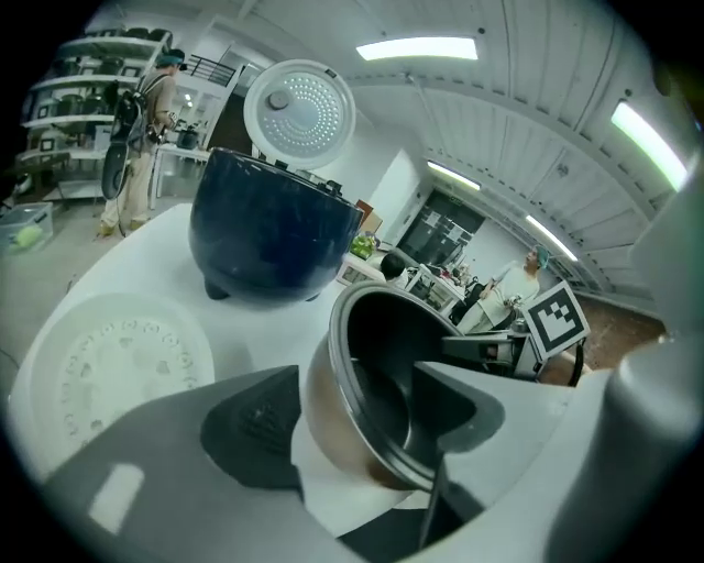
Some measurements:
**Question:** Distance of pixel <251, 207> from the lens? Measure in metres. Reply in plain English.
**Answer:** The camera is separated from pixel <251, 207> by 0.16 m.

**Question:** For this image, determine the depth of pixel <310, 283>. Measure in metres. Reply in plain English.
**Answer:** Measured from the camera, pixel <310, 283> is 0.25 m away.

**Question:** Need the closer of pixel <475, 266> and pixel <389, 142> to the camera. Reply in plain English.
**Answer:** The nearer to the camera, of pixel <475, 266> and pixel <389, 142>, is pixel <389, 142>.

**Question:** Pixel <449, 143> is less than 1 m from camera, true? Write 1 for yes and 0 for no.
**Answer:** 0

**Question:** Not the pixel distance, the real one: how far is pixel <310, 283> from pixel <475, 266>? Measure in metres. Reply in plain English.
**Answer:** The vector from pixel <310, 283> to pixel <475, 266> has a length of 5.34 m.

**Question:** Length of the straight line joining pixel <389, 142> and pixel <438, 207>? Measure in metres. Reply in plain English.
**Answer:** Taking depth into account, pixel <389, 142> and pixel <438, 207> are 2.68 m apart.

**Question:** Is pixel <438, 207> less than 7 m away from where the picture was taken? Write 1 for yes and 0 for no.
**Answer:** 1

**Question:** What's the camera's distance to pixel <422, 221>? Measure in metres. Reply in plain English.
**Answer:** Relative to the camera, pixel <422, 221> sits at a depth of 4.99 m.

